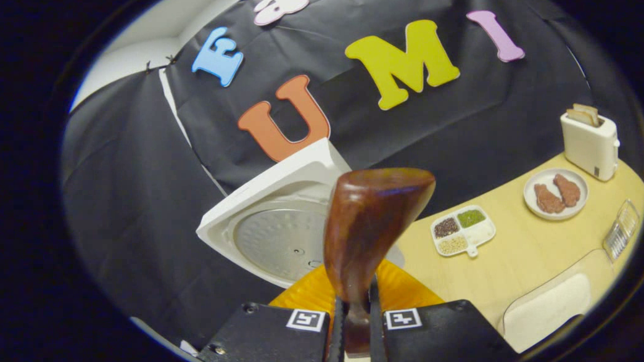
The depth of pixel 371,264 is 75mm.
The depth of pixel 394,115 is 593mm.
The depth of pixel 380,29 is 448mm.
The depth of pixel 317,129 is 657mm.
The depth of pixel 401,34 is 440mm.
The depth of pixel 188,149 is 723mm.
